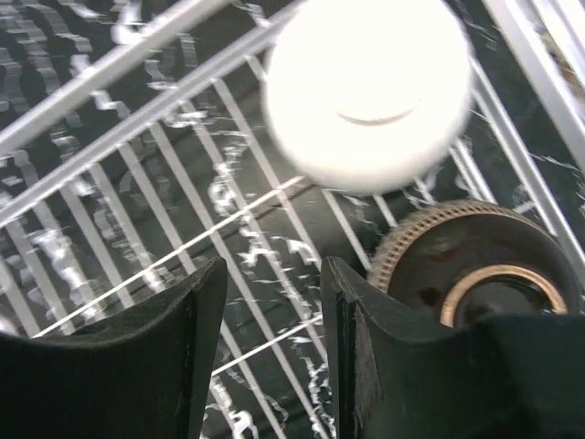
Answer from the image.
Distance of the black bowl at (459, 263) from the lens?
17.2 centimeters.
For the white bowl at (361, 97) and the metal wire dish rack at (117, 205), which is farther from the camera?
The metal wire dish rack.
